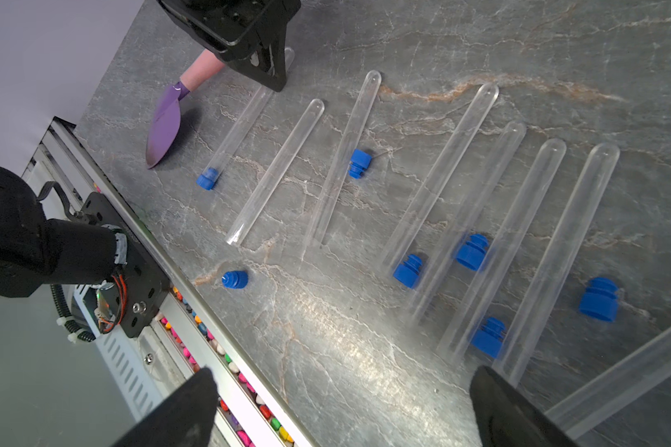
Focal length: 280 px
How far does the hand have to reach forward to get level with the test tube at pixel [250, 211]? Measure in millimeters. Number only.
182

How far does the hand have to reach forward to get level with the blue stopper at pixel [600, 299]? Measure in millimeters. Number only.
60

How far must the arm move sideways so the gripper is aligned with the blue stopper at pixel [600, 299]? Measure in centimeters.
right by 14.2

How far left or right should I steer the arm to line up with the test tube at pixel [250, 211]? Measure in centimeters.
left by 9.0

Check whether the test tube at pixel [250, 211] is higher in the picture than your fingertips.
yes

